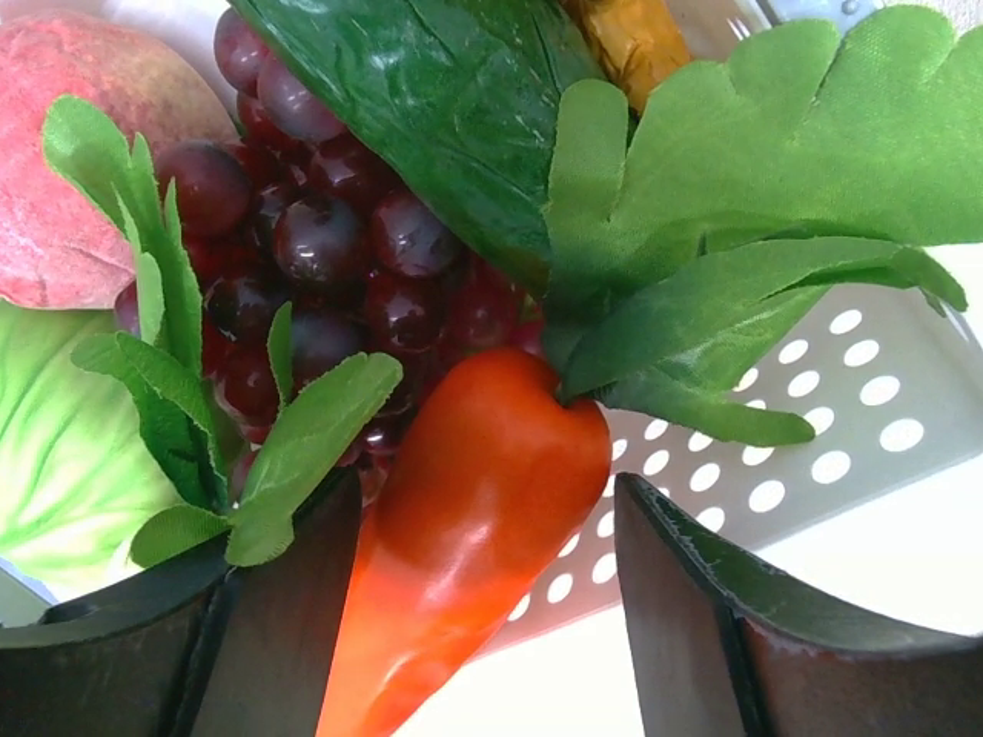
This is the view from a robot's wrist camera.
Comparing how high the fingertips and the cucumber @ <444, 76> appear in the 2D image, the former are lower.
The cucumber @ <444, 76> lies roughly 8 centimetres from the fingertips.
